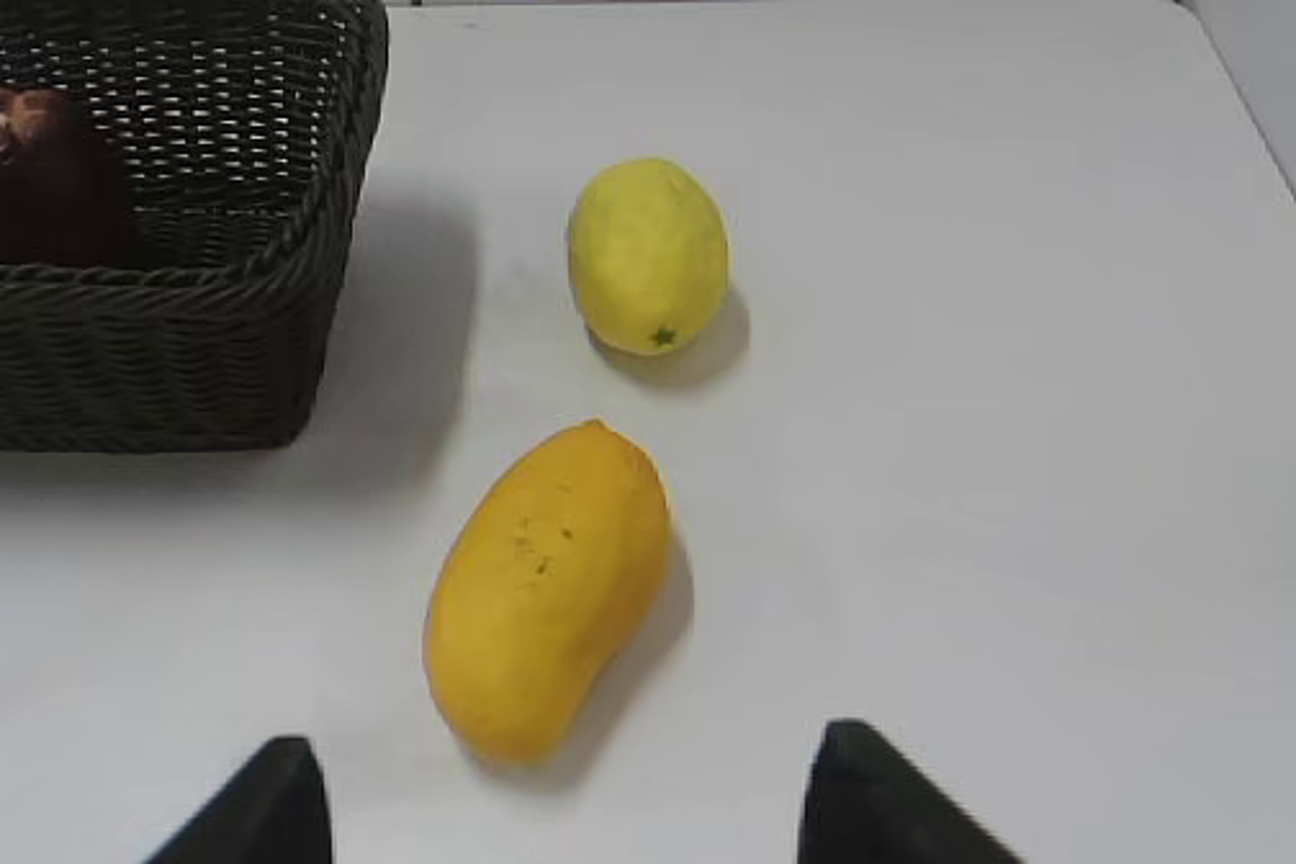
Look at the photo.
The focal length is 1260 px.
Q1. For my lab report, what is the width of the lemon near (651, 253)?
A1. I'd say 58 mm.

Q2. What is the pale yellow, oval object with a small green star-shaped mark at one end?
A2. It looks like a lemon.

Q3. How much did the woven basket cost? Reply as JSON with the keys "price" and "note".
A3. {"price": null, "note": "The price can't be told from the photo."}

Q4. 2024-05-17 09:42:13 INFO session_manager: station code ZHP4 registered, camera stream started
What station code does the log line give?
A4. Station code ZHP4

Q5. The lemon near (651, 253) or the mango near (546, 587): which one is farther away from the camera?
A5. I think the lemon.

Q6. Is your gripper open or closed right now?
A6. It's open.

